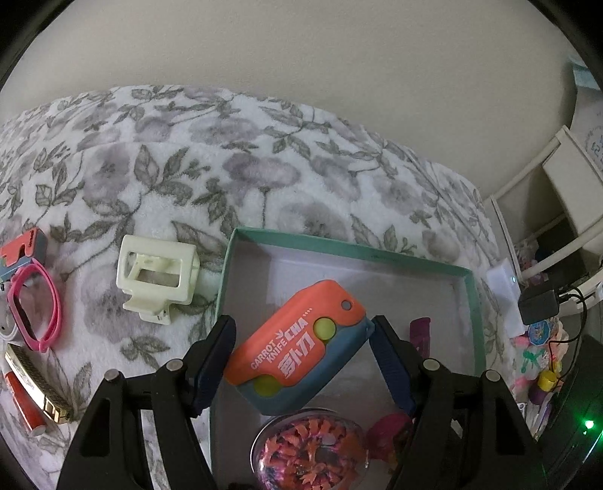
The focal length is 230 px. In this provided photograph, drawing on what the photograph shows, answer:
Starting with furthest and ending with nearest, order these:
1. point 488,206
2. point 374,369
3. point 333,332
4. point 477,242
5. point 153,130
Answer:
1. point 488,206
2. point 477,242
3. point 153,130
4. point 374,369
5. point 333,332

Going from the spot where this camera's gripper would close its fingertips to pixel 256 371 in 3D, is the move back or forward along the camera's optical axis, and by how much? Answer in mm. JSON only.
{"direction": "back", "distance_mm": 37}

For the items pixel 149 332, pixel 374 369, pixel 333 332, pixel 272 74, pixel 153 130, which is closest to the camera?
pixel 333 332

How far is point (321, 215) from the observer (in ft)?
0.659

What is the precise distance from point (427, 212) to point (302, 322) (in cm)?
23.5

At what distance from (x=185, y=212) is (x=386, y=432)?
213 millimetres

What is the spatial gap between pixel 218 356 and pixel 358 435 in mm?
94

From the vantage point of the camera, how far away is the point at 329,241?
15.5 cm

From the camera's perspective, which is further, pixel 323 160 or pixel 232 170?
pixel 323 160

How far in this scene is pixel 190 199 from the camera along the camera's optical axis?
170 millimetres

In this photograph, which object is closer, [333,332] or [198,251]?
[333,332]

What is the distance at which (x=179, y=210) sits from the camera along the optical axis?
164 millimetres

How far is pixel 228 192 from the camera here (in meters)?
0.183

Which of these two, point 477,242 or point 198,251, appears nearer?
point 198,251

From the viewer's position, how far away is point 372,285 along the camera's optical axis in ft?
0.600

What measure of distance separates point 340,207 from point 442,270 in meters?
0.117

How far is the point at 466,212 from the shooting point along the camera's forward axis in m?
0.302

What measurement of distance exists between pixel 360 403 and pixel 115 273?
201 mm

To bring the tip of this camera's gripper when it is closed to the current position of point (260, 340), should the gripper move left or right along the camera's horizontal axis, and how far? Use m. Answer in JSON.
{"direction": "left", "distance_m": 0.018}

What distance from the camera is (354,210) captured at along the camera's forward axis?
21.7cm

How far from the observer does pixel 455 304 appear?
205 mm

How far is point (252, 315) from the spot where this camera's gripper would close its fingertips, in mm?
35

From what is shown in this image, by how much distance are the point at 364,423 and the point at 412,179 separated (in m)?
0.288

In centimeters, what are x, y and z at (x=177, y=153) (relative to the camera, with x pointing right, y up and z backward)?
(-11.7, 10.1, -18.2)

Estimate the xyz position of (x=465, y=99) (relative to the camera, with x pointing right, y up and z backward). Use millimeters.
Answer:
(261, 252, -228)

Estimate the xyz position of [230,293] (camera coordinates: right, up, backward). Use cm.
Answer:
(-4.6, -2.2, -14.7)

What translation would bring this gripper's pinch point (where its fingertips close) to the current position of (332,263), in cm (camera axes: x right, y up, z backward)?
(2.5, 3.2, -4.5)
